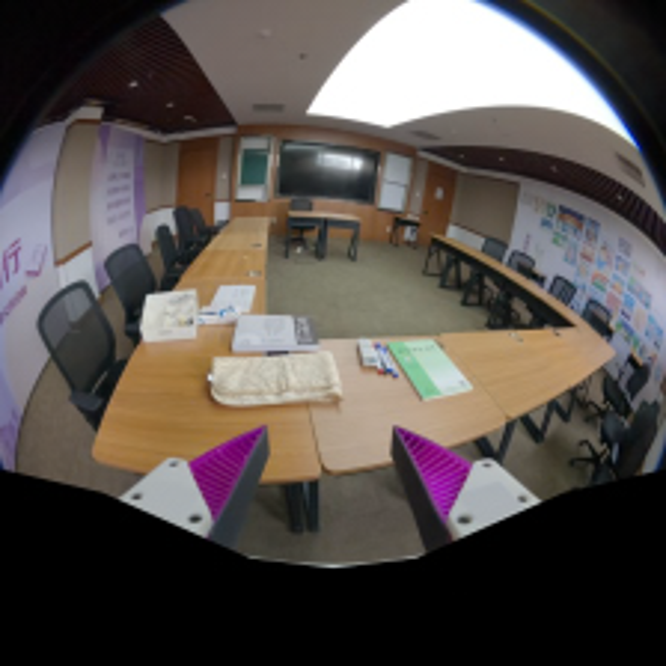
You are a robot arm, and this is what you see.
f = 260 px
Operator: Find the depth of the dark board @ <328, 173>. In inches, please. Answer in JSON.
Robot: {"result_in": 199.6}
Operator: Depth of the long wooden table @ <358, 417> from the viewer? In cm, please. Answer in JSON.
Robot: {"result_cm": 63.7}
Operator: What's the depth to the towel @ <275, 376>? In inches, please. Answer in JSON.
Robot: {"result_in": 27.3}
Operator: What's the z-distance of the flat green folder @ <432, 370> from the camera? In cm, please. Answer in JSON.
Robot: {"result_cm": 82.7}
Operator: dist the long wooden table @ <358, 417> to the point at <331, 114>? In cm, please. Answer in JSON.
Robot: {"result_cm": 474.6}
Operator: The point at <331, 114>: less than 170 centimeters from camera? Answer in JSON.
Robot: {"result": false}
